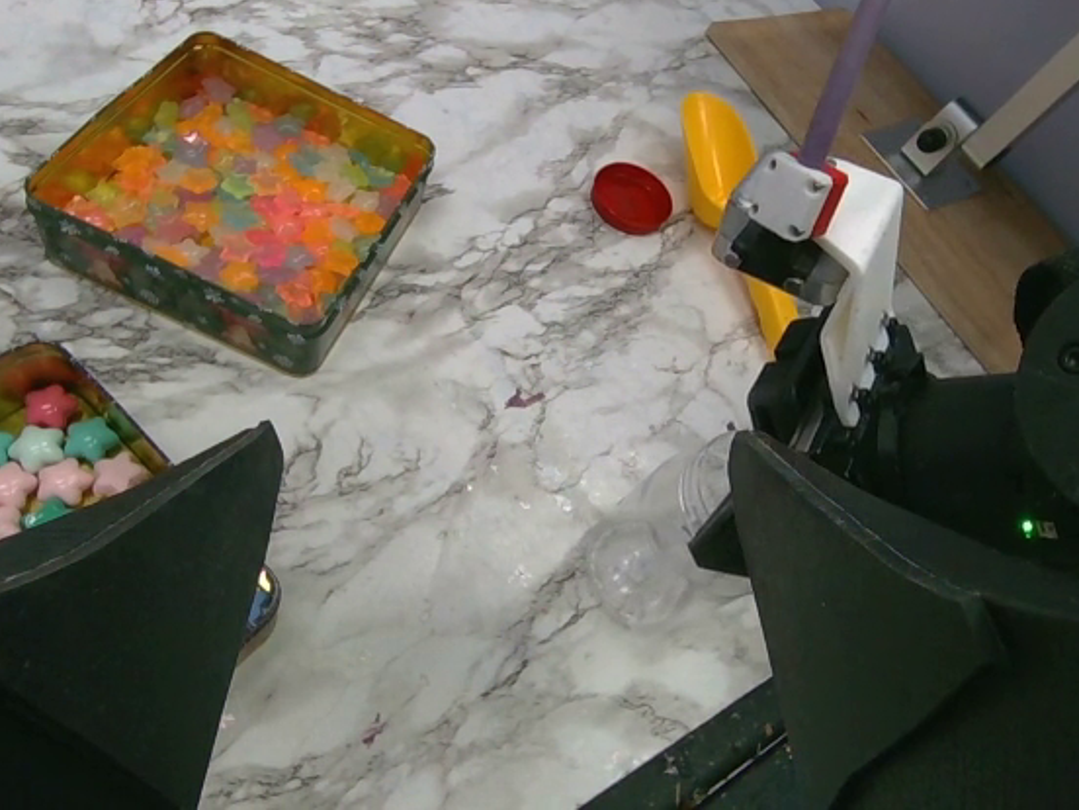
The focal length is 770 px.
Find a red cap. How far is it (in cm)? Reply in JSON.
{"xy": [630, 198], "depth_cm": 60.0}
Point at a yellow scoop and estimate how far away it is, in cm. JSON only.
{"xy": [720, 149], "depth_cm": 59.1}
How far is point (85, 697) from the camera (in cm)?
8.5
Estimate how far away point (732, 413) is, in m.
0.53
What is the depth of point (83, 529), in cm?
9.3
